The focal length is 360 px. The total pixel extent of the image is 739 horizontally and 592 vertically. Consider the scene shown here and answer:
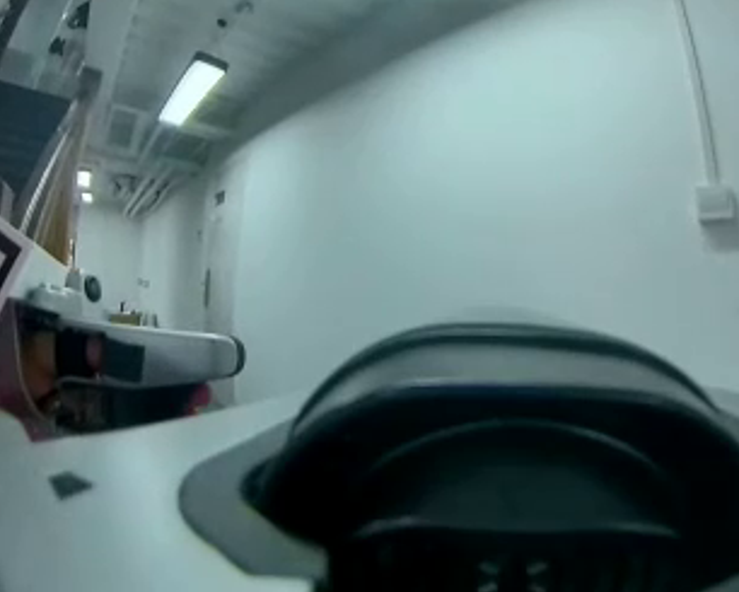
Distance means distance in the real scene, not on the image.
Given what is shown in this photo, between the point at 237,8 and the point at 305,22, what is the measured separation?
1.377ft

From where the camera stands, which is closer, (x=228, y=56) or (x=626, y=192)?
(x=626, y=192)

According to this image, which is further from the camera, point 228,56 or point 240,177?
point 240,177

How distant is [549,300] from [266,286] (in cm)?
193.1

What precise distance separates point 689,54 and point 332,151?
68.78 inches

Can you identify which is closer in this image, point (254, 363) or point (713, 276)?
point (713, 276)

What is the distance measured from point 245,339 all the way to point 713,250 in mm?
2814

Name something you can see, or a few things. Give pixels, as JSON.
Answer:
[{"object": "hair dryer", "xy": [493, 585]}]

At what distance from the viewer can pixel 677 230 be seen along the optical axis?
0.672 m

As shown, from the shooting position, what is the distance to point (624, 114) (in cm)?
74.6

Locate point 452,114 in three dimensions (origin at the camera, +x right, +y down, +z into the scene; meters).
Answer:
(0.290, -0.693, 1.261)

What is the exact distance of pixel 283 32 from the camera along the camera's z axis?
2.055 m

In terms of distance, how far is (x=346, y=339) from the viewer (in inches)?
70.73

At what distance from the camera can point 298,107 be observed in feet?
7.637

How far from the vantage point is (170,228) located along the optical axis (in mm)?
5439

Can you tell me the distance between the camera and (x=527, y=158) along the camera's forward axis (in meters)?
1.013

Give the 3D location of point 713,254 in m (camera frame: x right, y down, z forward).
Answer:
(0.799, -0.053, 0.606)

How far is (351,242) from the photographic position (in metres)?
1.765
